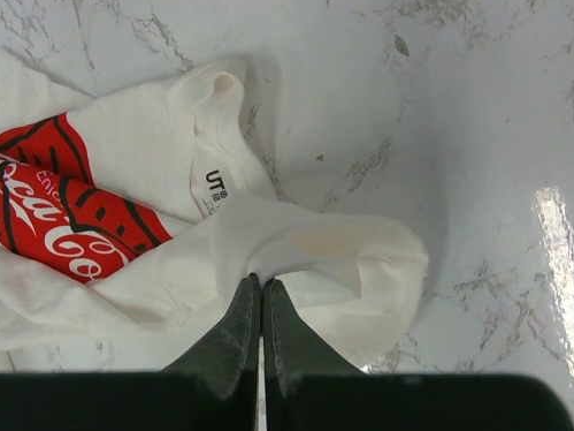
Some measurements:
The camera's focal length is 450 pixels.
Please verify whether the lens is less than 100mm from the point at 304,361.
Yes.

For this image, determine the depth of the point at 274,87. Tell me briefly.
It's about 299mm away.

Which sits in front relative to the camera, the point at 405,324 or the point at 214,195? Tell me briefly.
The point at 405,324 is nearer the lens.

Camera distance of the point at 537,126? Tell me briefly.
The depth is 240mm.

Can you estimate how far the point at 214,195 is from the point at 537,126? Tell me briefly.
Roughly 207mm.

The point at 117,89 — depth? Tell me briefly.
It's roughly 355mm from the lens.

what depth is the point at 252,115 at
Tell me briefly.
308mm.

